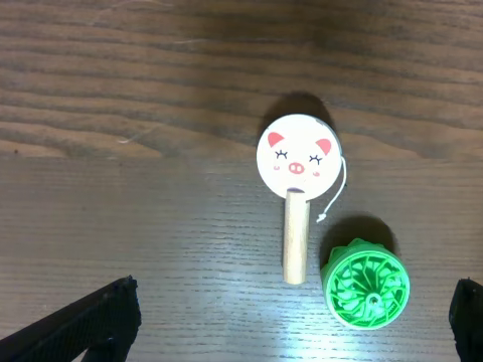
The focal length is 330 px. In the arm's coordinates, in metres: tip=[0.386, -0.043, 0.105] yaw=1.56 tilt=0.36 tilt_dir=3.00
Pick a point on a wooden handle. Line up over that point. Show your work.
Wooden handle: pixel (292, 195)
Going straight down, the gripper lands at: (280, 215)
Error right in the image ≈ 0.007 m
Error up in the image ≈ 0.016 m
Image right, in the arm's axes = (cos(yaw), sin(yaw)) = (cos(1.56), sin(1.56)) = (0.011, 1.000)
Image up, in the arm's axes = (-sin(yaw), cos(yaw)) = (-1.000, 0.011)
Move = error right × image right + error up × image up = 0.007 × (0.011, 1.000) + 0.016 × (-1.000, 0.011) = (-0.016, 0.007) m
Goal = tip + move = (0.386, -0.043) + (-0.016, 0.007) = (0.370, -0.036) m
Distance to move = √((-0.016)² + 0.007²) = 0.017 m
Already lined up (within 0.02 m)? 0.017 < 0.02, so yes
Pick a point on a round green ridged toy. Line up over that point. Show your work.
Round green ridged toy: pixel (365, 287)
Going straight down, the gripper lands at: (280, 215)
Error right in the image ≈ 0.050 m
Error up in the image ≈ -0.037 m
Image right, in the arm's axes = (cos(yaw), sin(yaw)) = (cos(1.56), sin(1.56)) = (0.011, 1.000)
Image up, in the arm's axes = (-sin(yaw), cos(yaw)) = (-1.000, 0.011)
Move = error right × image right + error up × image up = 0.050 × (0.011, 1.000) + (-0.037) × (-1.000, 0.011) = (0.038, 0.050) m
Goal = tip + move = (0.386, -0.043) + (0.038, 0.050) = (0.424, 0.007) m
Distance to move = √(0.038² + 0.050²) = 0.063 m
Already lined up (within 0.02 m)? 0.063 ≥ 0.02, so no
